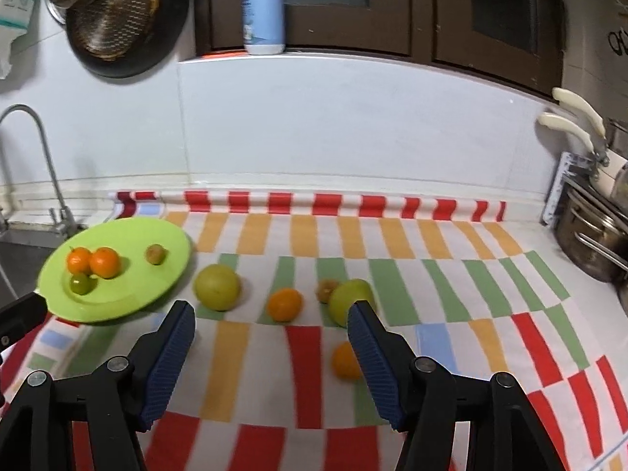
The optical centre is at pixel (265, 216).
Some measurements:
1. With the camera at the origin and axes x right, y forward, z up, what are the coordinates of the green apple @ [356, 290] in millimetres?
(81, 268, -61)
